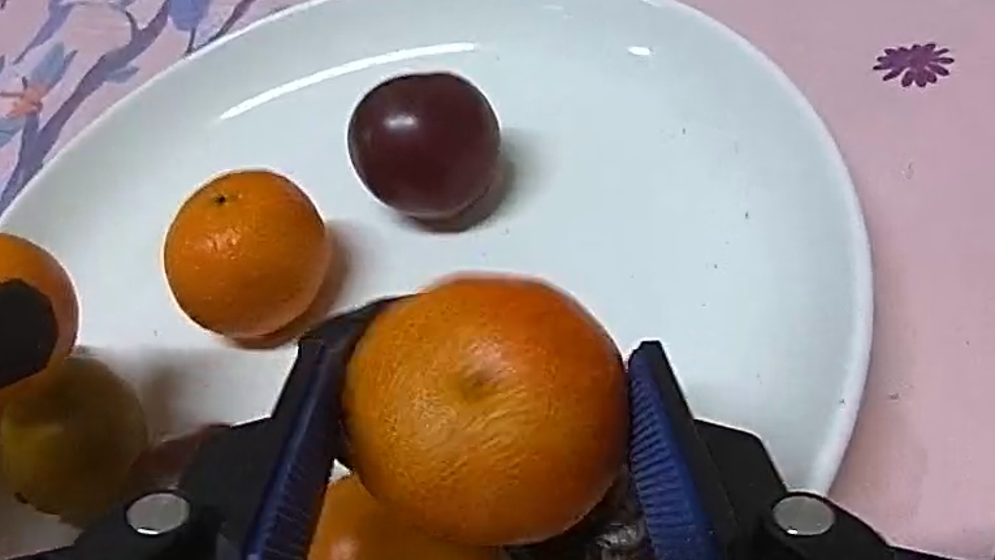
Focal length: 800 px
- Suppose we store range-from-camera for the large orange at x=487, y=406 and the plum. Which gets the minimum of the two ranges, the plum or the large orange at x=487, y=406?
= the large orange
- Calling sorted(objects, key=lambda o: o.y) on pixel coordinates with y pointing down, which is last, the large orange at x=487, y=406 or the plum?
= the large orange
- Does the plate at x=674, y=185 appear somewhere other than right of the photo's centre?
= no
- If you faced the camera, which of your ears, left or right, would be nearer to the plate at x=674, y=185?
= left
